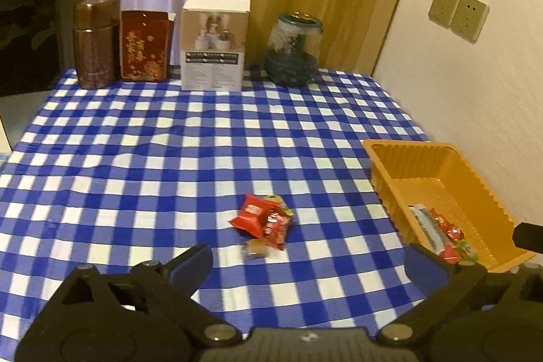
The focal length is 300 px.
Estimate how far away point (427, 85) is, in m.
0.659
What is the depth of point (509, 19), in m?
0.416
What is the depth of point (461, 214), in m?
0.482
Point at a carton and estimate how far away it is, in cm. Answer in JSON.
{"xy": [214, 46], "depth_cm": 54.3}
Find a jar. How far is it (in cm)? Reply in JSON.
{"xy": [293, 50], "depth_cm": 62.3}
